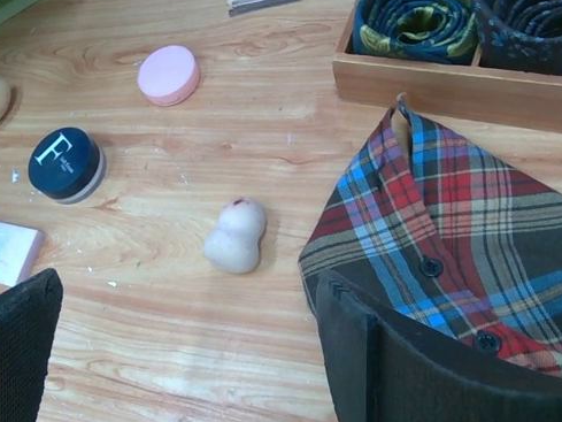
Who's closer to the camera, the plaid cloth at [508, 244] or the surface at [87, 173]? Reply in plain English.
From the camera's viewpoint, the closer of the plaid cloth at [508, 244] and the surface at [87, 173] is the plaid cloth at [508, 244].
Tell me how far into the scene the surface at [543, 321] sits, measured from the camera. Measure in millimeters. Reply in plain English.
Relative to the camera, the surface at [543, 321] sits at a depth of 283 millimeters.
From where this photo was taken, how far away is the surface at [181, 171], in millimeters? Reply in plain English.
The estimated depth of the surface at [181, 171] from the camera is 397 millimeters.
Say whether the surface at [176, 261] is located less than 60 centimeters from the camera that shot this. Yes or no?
Yes.
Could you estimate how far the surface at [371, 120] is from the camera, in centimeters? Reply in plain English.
The surface at [371, 120] sits 37.9 centimeters from the camera.
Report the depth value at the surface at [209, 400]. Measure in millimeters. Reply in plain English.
Relative to the camera, the surface at [209, 400] sits at a depth of 318 millimeters.
